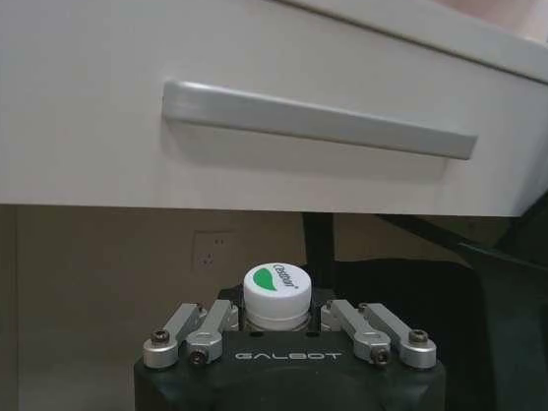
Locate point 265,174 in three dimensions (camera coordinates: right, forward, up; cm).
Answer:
(-0.6, 23.1, 1.8)

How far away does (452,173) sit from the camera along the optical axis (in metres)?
0.31

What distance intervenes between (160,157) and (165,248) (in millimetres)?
490

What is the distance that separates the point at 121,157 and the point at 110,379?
0.63 m

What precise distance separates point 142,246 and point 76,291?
0.415 ft

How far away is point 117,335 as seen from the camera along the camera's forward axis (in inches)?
26.07

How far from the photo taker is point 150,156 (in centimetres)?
19.7

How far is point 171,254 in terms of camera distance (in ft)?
2.20

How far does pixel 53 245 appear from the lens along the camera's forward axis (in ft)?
1.89

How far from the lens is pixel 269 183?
0.23 meters

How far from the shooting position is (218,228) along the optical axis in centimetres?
69.7

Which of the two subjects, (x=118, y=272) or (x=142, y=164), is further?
(x=118, y=272)

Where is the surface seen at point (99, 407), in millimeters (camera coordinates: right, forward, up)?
(-318, 680, -371)

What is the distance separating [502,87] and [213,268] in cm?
54.3

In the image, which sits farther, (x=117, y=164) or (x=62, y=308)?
(x=62, y=308)

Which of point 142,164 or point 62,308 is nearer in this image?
point 142,164

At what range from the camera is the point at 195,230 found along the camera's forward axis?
26.75 inches
